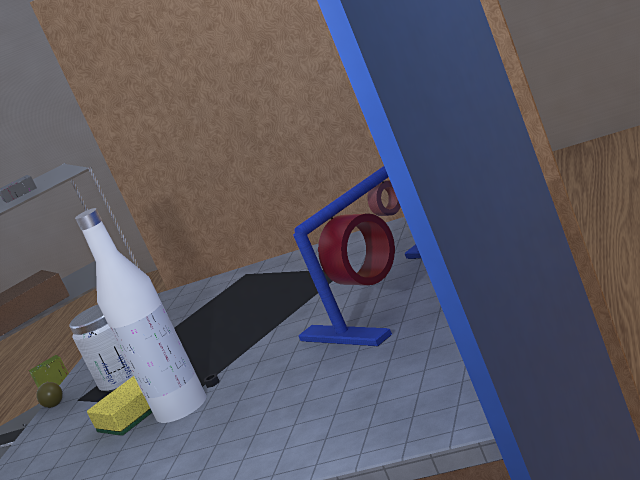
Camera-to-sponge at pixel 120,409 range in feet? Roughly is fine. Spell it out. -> five feet
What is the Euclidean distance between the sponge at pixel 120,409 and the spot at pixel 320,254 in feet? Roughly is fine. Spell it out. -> one foot
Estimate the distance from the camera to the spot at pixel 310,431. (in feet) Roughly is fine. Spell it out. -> five feet
